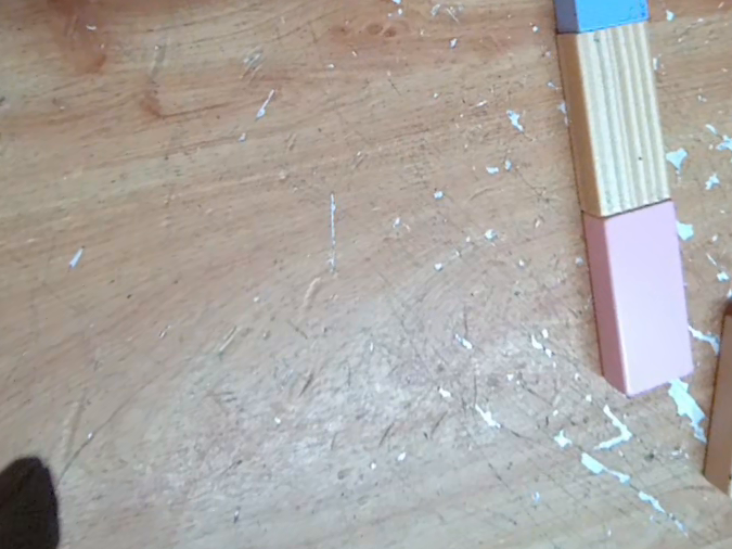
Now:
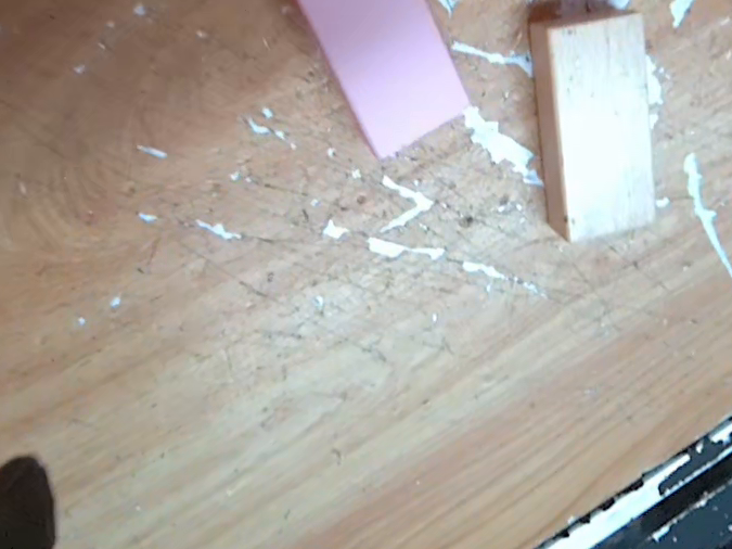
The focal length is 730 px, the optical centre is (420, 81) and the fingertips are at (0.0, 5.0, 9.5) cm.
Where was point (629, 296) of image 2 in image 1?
out of view
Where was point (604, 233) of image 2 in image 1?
out of view
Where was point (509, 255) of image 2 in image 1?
[670, 493]
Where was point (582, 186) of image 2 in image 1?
out of view
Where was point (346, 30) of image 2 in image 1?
[629, 294]
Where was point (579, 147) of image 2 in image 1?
out of view
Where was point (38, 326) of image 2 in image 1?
[342, 461]
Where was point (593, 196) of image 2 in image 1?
out of view
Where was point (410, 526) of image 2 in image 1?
out of view
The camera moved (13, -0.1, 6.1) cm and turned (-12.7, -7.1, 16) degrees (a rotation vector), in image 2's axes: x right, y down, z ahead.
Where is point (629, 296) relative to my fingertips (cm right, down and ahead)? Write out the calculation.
Same point in image 1: out of view, so can't triangulate
Estimated depth ≈ 23.4 cm
Right of the camera ≈ 6.7 cm
Down from the camera ≈ 6.5 cm
Offset = (right, down, depth) − fingertips = (6.7, 6.5, 23.4) − (0.0, 5.0, 9.5) = (6.7, 1.5, 13.9) cm
Would closing now pinch that exact spot? no
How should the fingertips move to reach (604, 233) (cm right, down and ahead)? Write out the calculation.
Same point in image 1: out of view, so can't triangulate
Estimated depth ≈ 21.2 cm
Right of the camera ≈ 5.3 cm
Down from the camera ≈ 4.1 cm
Offset = (right, down, depth) − fingertips = (5.3, 4.1, 21.2) − (0.0, 5.0, 9.5) = (5.3, -0.9, 11.7) cm
Would closing now pinch that exact spot? no
